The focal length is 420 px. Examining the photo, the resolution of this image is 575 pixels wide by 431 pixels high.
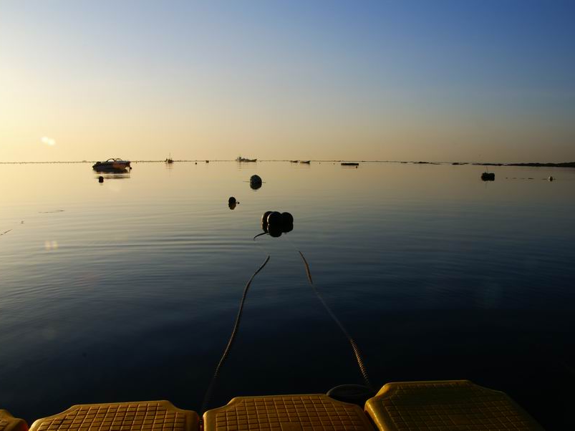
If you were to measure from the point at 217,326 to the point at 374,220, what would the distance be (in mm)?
23027

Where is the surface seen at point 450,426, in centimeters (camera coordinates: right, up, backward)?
(202, -262, -528)

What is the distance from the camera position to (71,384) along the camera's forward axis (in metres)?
7.80

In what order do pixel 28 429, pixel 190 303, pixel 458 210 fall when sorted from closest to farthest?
pixel 28 429 < pixel 190 303 < pixel 458 210

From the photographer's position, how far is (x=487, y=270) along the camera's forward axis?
17.0 meters

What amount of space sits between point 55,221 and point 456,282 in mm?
28402

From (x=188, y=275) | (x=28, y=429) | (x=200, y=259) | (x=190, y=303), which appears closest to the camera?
(x=28, y=429)

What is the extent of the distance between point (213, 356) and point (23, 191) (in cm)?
6772

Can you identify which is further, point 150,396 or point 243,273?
point 243,273

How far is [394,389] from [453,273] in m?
11.5

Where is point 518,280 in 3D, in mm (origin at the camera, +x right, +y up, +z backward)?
(8475, -2380, -15655)

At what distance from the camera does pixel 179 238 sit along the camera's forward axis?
2398cm

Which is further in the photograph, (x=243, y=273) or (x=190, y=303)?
(x=243, y=273)

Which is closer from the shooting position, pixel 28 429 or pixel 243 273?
pixel 28 429

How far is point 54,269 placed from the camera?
663 inches

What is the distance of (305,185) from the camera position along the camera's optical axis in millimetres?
76088

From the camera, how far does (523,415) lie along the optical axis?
5.56 metres

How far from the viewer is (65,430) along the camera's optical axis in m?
5.06

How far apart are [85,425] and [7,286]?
11840mm

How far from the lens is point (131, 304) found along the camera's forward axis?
40.7 feet

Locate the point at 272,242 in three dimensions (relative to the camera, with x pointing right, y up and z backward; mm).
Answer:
(-860, -1525, -23862)

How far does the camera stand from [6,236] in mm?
25323

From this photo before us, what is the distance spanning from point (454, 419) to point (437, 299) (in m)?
8.03
